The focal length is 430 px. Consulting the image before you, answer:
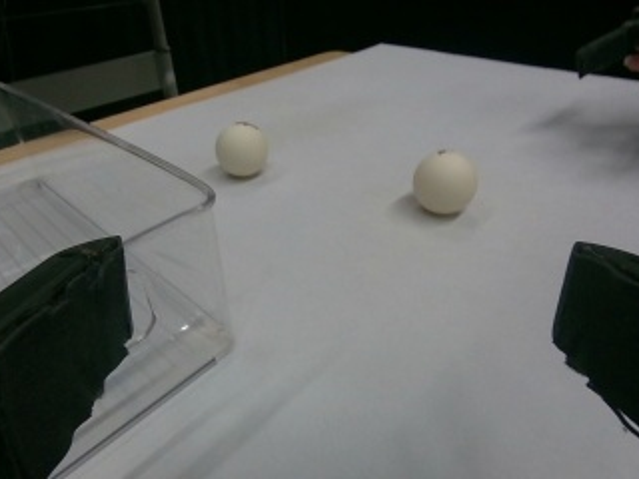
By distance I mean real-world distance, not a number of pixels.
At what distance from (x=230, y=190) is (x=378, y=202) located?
0.107 meters

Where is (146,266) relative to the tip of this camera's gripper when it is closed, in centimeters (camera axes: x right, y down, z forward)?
(-6.3, 0.2, 2.9)

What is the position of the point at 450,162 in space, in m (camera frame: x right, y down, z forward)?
(0.079, -0.047, 0.266)

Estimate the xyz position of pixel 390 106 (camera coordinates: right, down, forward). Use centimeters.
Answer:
(7.4, -13.9, 45.6)

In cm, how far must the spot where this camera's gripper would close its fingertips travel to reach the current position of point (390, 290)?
12.1

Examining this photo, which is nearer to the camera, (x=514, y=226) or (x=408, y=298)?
(x=408, y=298)

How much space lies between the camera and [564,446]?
160 millimetres

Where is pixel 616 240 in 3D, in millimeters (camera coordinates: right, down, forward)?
(175, 1, 261)

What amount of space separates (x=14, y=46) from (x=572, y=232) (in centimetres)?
169.3

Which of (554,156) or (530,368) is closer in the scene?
(530,368)

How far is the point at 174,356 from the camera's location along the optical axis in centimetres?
17.2

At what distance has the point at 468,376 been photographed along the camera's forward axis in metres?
0.184

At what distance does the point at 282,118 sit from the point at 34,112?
0.226 meters

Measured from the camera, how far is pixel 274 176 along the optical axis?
1.086ft

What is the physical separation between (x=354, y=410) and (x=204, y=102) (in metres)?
0.404

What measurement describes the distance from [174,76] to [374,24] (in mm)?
951

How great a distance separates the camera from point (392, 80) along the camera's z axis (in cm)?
53.1

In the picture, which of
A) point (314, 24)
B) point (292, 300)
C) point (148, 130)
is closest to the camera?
point (292, 300)

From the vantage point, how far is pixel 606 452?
0.158 m

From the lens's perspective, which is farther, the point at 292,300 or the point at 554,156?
the point at 554,156

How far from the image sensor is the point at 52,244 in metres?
0.261

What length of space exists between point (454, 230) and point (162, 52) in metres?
1.648

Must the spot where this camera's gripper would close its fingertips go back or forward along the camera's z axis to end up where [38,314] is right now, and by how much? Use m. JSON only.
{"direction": "back", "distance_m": 0.052}

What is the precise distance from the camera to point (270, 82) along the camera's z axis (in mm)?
536

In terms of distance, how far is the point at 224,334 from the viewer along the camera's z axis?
18.8 centimetres

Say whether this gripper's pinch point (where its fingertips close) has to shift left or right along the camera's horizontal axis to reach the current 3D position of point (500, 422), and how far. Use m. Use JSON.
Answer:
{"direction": "right", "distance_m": 0.063}

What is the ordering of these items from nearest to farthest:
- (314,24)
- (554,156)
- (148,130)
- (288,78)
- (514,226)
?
(514,226) < (554,156) < (148,130) < (288,78) < (314,24)
